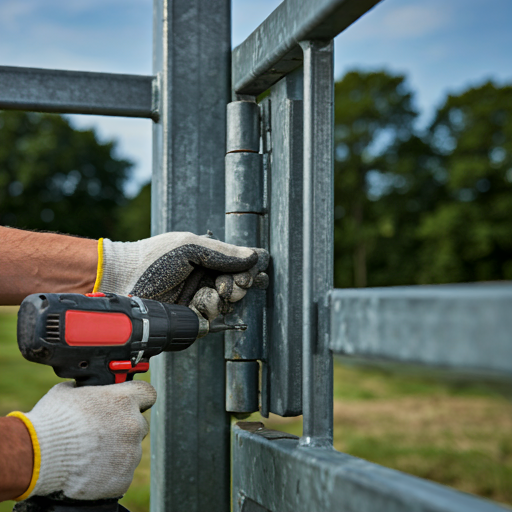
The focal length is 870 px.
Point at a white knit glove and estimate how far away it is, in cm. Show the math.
Position in the image: (182, 270)
Edge pixels: (98, 266), (266, 276)
Span in the image = sqrt((266 - 98)**2 + (276 - 266)**2) = 168 px
Actual span ~ 20.2 cm
Depth = focal length * actual span / span in the image = 870 * 20.2 / 168 = 104.6 cm
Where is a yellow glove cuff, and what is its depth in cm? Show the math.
Position in the image: (36, 453)
Edge pixels: (21, 412), (29, 495)
Span in the image = sqrt((29 - 21)**2 + (495 - 412)**2) = 83 px
Actual span ~ 8.6 cm
Depth = focal length * actual span / span in the image = 870 * 8.6 / 83 = 90.1 cm
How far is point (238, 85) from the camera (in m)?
1.07
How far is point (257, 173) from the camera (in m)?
1.05
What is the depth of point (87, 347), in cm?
93.6
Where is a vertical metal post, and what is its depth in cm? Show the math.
Position in the image: (316, 242)
Edge pixels: (316, 443), (319, 41)
Span in the image = sqrt((319 - 316)**2 + (443 - 41)**2) = 402 px
Actual span ~ 39.3 cm
Depth = focal length * actual span / span in the image = 870 * 39.3 / 402 = 85.1 cm
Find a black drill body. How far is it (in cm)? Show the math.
Position in the image: (100, 333)
Edge pixels: (18, 335), (198, 331)
Span in the image = sqrt((198 - 18)**2 + (335 - 331)**2) = 180 px
Actual span ~ 19.5 cm
Depth = focal length * actual span / span in the image = 870 * 19.5 / 180 = 94.2 cm
